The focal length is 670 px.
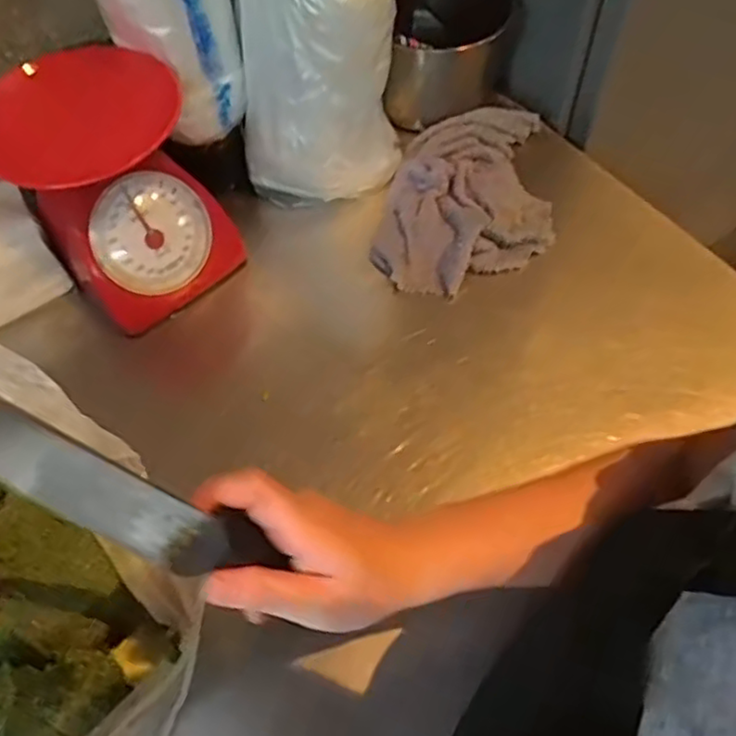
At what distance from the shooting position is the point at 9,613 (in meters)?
0.40

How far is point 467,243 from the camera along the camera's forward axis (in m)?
0.61

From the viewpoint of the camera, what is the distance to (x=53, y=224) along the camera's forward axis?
0.58m

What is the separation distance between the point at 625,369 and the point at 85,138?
0.47 meters

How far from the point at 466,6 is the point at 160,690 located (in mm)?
686

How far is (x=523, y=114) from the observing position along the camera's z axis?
694 mm

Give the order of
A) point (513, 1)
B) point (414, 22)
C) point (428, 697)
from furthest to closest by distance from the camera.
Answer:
point (414, 22) > point (513, 1) > point (428, 697)

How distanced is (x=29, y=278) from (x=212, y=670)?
0.36 metres

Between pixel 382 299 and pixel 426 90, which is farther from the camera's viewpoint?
pixel 382 299

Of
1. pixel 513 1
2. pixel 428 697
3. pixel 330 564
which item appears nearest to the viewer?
pixel 330 564

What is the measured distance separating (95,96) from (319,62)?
183 millimetres

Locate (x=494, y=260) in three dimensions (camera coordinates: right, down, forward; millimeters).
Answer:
(116, -98, 617)

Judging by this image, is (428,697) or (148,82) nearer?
(428,697)

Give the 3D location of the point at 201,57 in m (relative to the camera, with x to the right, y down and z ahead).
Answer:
(-0.141, -0.263, 0.553)

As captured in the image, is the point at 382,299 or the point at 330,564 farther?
the point at 382,299

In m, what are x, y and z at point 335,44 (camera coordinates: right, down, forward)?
(-0.026, -0.253, 0.517)

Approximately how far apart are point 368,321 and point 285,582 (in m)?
0.58

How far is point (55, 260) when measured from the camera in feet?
1.92

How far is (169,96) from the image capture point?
54.5cm

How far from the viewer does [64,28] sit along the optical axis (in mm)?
555

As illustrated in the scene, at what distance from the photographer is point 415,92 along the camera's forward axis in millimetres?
680

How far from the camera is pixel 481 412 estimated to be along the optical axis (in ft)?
1.85

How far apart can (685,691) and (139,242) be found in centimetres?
51.2
